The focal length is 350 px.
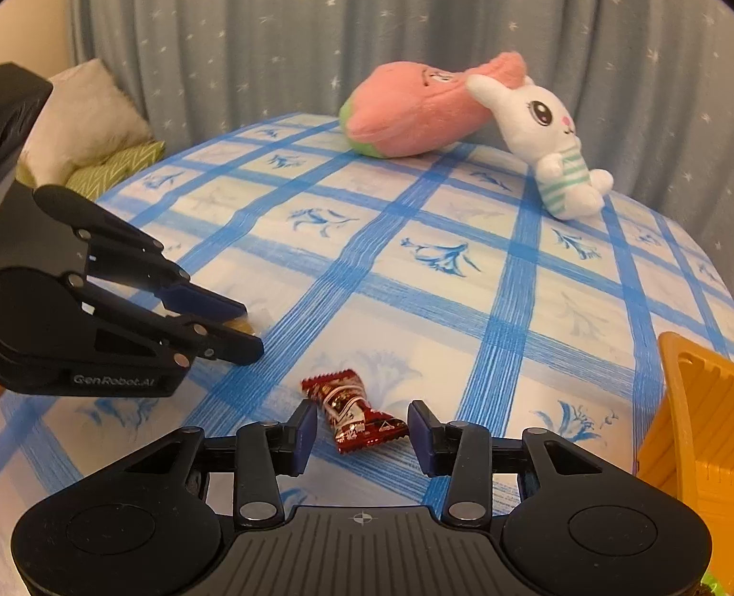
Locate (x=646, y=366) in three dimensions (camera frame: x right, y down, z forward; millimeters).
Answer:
(208, 46, 202)

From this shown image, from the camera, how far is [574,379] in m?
0.194

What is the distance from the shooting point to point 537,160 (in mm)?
326

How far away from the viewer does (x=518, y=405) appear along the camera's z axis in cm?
18.1

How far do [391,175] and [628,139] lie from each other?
417 millimetres

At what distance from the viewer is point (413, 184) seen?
386mm

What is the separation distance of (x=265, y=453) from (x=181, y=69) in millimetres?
1094

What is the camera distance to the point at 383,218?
31.9 centimetres

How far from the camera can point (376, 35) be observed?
0.541 meters

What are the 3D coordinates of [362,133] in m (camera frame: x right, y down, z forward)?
(-0.005, -0.179, 0.360)

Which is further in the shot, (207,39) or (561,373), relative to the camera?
(207,39)

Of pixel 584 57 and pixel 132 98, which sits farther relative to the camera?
pixel 132 98

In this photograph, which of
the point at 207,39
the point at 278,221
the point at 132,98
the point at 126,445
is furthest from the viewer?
the point at 132,98

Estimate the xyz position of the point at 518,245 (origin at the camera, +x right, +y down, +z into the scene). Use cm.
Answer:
(13.7, -4.9, 30.2)

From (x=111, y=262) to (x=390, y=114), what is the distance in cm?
31.7

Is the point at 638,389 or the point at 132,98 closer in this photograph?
the point at 638,389

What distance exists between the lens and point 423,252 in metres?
0.280

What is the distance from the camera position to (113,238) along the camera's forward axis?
15.4 cm

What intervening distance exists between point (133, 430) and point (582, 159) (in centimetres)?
46.5

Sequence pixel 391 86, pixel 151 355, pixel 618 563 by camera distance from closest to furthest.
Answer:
pixel 618 563 < pixel 151 355 < pixel 391 86

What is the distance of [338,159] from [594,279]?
0.327 metres

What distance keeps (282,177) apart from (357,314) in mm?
233

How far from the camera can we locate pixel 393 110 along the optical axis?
35.6cm
